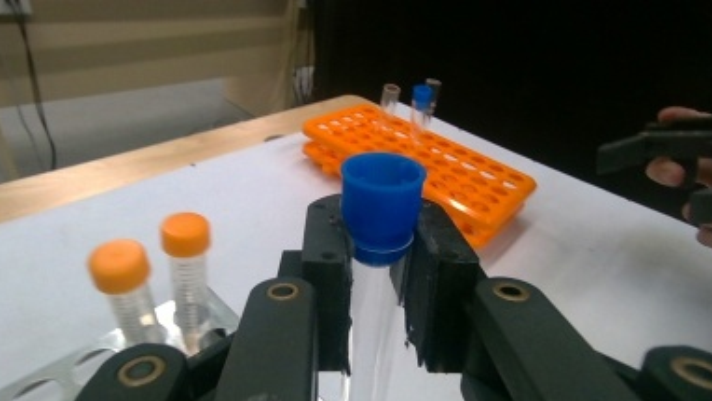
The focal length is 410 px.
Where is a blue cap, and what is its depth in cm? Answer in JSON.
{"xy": [377, 228], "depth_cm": 9.1}
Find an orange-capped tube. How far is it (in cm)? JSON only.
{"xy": [120, 267], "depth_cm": 15.4}
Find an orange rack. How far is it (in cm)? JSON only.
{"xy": [479, 189], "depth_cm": 39.7}
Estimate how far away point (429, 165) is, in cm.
42.5
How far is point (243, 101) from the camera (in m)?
2.17
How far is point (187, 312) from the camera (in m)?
0.20
